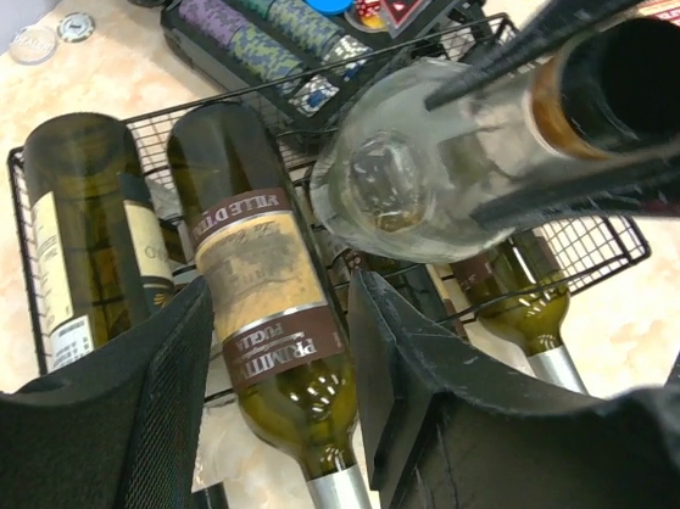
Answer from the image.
Camera-to-wine rack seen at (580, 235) range? Say it as you would aloud.
Answer:
Forty-eight centimetres
Along the line the hand is pointing, how far ahead of the fingertips does the wine bottle seen at (107, 283) lie? Say it as you would aloud.
Answer:
Seven centimetres
how far is the wine bottle seen at (107, 283) off the gripper centerline, left or right? Say it as you would aloud.
Answer:
Ten centimetres left
For alignment with the wine rack, is a left correction of the hand required?
Answer:
No
